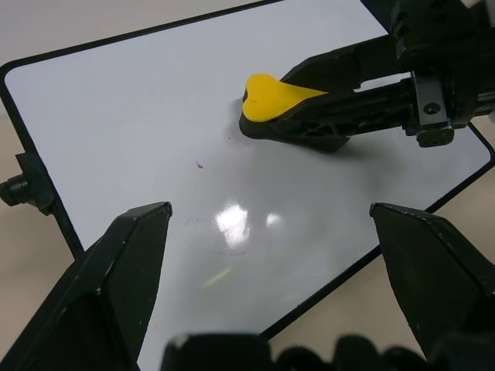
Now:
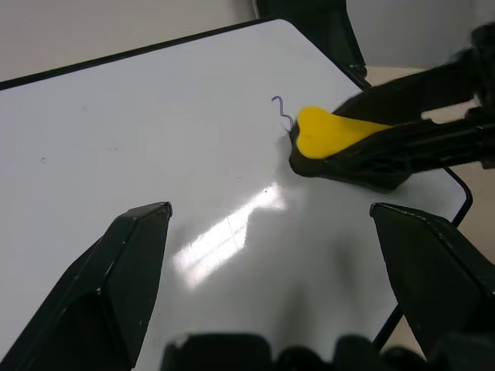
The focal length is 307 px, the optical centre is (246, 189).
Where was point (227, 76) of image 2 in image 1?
[289, 36]
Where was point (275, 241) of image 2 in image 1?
[311, 167]
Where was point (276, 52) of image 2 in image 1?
[334, 17]
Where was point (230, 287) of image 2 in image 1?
[273, 192]
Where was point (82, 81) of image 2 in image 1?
[178, 34]
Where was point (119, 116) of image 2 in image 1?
[203, 62]
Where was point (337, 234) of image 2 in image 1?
[361, 170]
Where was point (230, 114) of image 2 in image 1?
[288, 68]
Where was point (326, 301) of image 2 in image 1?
[343, 215]
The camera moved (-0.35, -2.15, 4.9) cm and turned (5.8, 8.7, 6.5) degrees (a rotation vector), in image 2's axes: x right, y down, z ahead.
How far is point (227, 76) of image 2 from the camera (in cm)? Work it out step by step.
In image 1: (289, 36)
Lens distortion: small
Corrected for the turn = (289, 36) rotated by (-5.8, -8.7, -6.5) degrees = (226, 73)
Parallax in y = 73 - 76 = -3 px, too small to triangulate
Depth: about 19.1 cm
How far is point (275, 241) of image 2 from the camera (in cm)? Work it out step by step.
In image 1: (311, 167)
Lens distortion: small
Corrected for the turn = (311, 167) rotated by (-5.8, -8.7, -6.5) degrees = (262, 194)
Parallax in y = 194 - 241 = -47 px
Pixels from centre = 194 - 189 = 5 px
Depth = (focal length * move down - pixels from centre * move ahead) / parallax = (307 * (-2.15) - 5 * 4.9) / (-47) = (-660.05 - 24.5) / (-47) = -684.55 / (-47) = 14.6 cm
